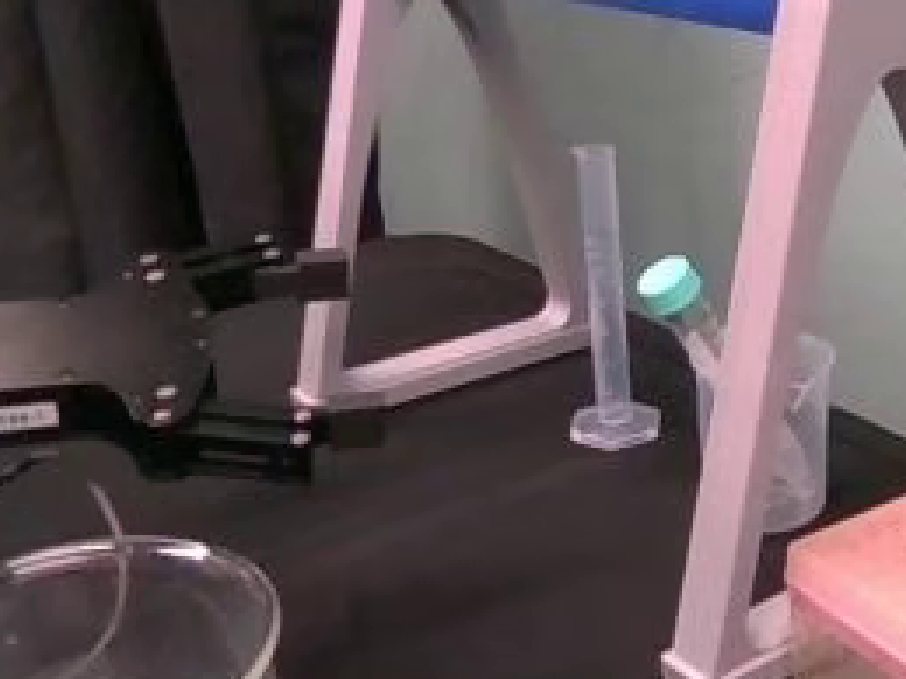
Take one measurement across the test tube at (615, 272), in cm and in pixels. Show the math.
True size ≈ 13.4 cm
Edges: (615, 152), (615, 449)
Size in the image = 449 - 152 = 297 px
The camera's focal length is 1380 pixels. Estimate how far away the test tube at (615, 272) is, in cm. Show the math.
Depth = focal length * true size / size in the image = 1380 * 13.4 / 297 = 62.3 cm
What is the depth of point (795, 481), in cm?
54.7
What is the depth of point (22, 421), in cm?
42.7
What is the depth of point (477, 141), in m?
1.420
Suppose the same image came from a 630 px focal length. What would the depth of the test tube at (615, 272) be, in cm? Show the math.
Depth = focal length * true size / size in the image = 630 * 13.4 / 297 = 28.4 cm
